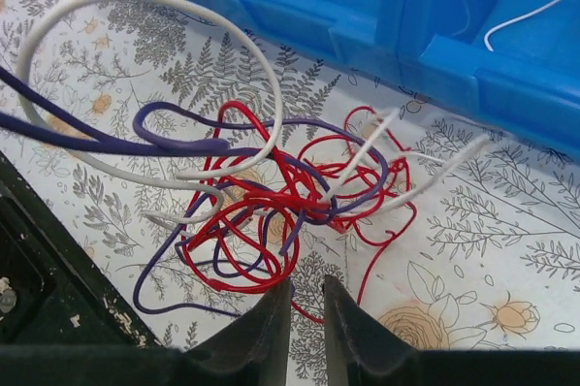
Figure out the distance from the fingertips to the blue bin at (548, 84). (Unit: centimetres) Return JSON.
=> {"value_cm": 12.9}
